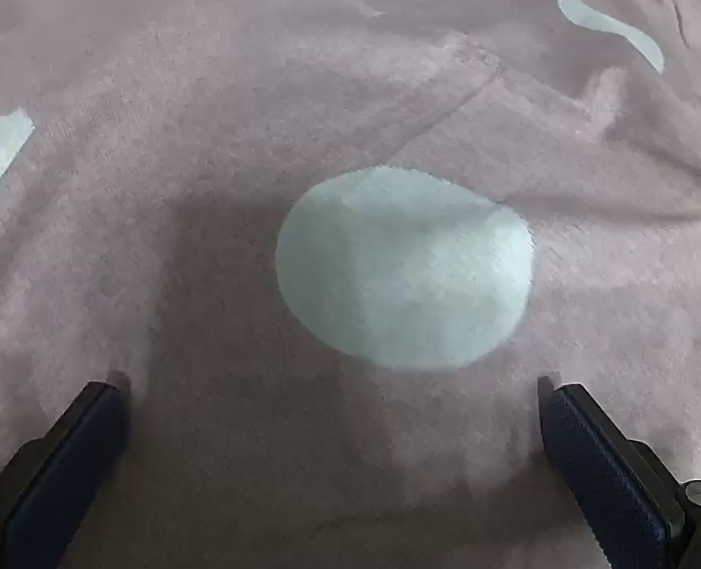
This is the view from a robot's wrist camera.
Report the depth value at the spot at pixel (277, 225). Around 124 millimeters.
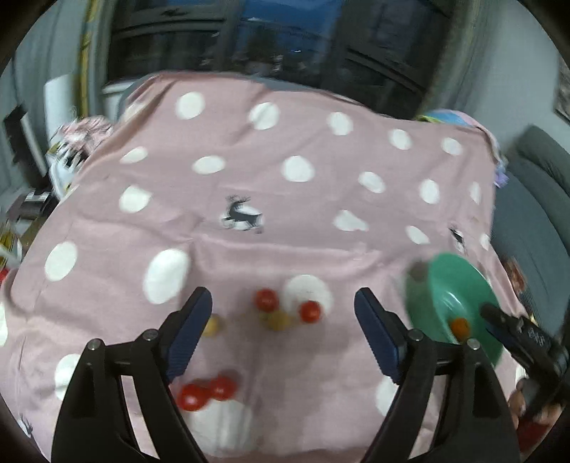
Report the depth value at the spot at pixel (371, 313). Around 87 millimeters.
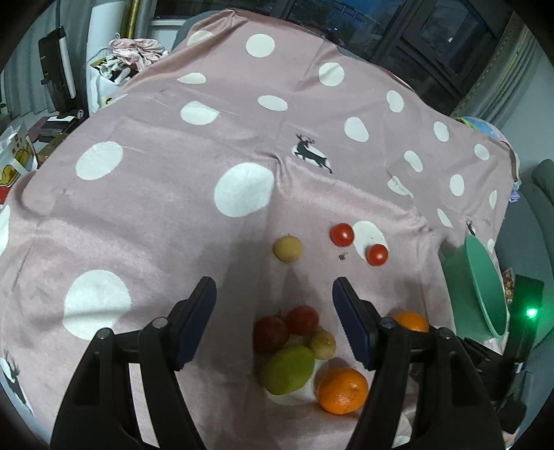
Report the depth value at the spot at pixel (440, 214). Around 424 millimeters.
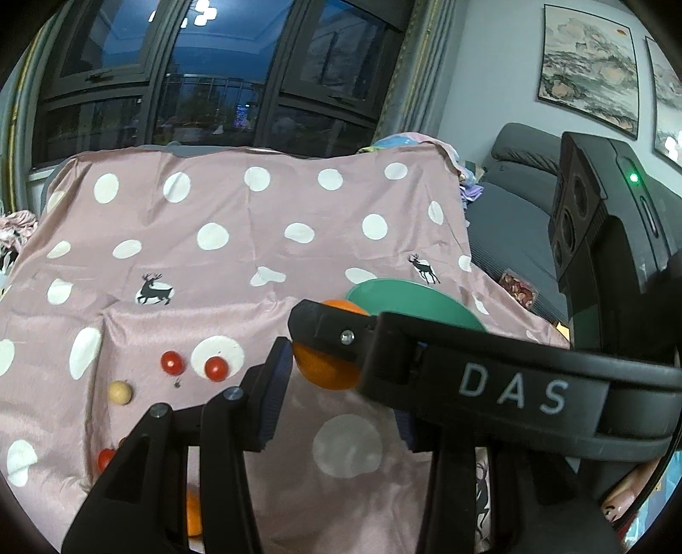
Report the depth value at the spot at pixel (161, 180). Around 454 millimeters.
